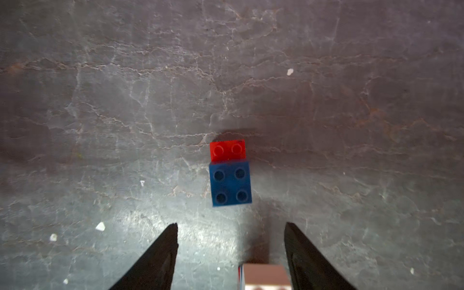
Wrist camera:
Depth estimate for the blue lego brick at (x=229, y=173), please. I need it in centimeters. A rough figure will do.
13 centimeters
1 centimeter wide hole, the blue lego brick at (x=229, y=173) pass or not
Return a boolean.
false
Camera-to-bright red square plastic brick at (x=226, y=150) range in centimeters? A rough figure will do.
14 centimeters
